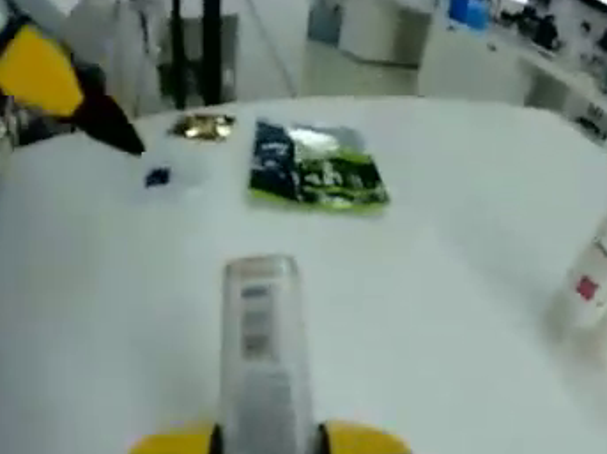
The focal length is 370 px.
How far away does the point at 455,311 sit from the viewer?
236mm

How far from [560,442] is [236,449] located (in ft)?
0.705

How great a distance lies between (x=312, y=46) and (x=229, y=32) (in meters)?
2.076

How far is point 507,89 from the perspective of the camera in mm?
2207

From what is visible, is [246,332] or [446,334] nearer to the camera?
[246,332]

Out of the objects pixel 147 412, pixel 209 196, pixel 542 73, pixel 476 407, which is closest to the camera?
pixel 147 412

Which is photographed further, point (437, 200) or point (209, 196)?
point (437, 200)

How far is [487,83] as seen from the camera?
230.3 centimetres

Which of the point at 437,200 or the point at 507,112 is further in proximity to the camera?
the point at 507,112

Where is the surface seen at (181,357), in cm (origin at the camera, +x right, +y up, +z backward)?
(-6.4, -6.9, -18.0)

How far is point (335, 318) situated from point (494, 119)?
0.564 meters

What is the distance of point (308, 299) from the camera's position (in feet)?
0.740

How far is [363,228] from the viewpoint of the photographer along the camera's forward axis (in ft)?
0.937

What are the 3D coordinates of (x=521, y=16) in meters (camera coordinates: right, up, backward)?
(3.044, 2.955, -3.857)

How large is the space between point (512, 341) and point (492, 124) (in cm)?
46.7

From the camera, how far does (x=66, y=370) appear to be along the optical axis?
0.520 feet

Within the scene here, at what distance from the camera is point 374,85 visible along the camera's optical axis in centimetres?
282.2

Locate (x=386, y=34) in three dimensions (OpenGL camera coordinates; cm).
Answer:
(83.7, 188.9, -321.5)

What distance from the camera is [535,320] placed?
241 mm

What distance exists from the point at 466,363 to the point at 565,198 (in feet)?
1.167

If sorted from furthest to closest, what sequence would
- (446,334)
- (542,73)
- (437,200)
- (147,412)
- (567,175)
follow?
(542,73)
(567,175)
(437,200)
(446,334)
(147,412)

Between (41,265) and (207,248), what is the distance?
121 mm

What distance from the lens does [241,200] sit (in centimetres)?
28.9
